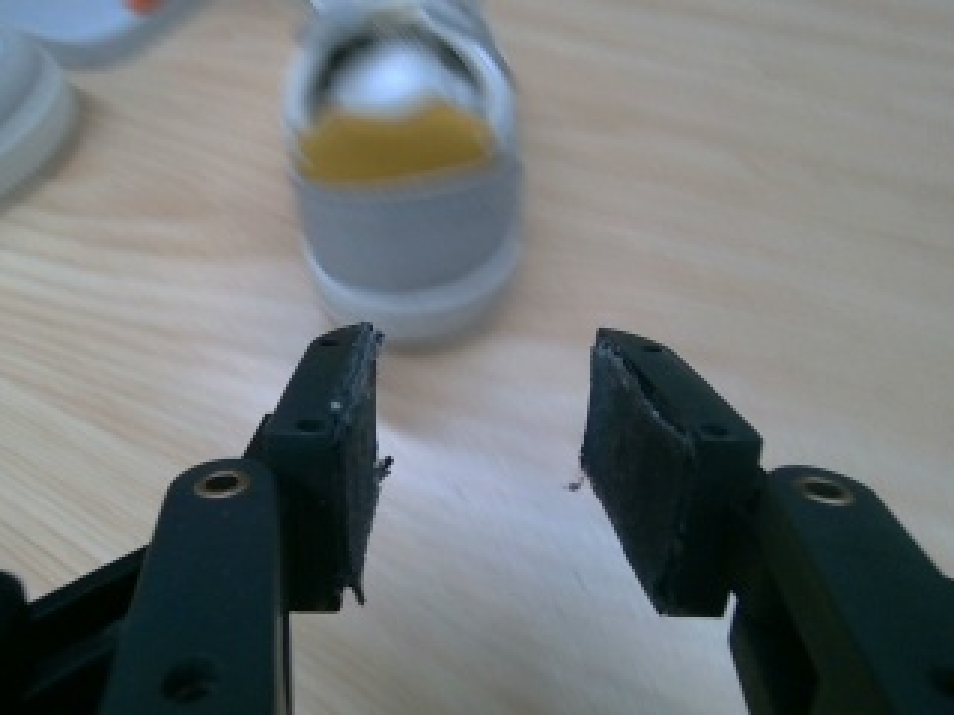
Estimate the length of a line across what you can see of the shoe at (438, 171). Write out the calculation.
Physical size: about 5.3 cm
Edge pixels: (293, 171), (520, 171)
Size in the image = 520 - 293 = 227 px
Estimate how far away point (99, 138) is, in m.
0.24
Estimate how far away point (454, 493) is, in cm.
15.8
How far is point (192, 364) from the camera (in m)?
0.18
